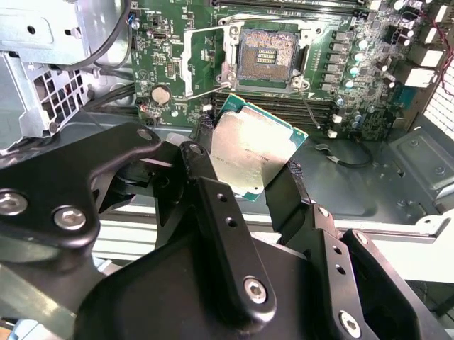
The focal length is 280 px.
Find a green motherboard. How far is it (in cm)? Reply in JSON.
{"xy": [277, 53], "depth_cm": 28.7}
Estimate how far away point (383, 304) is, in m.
0.088
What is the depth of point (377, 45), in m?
0.281
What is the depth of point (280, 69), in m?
0.297
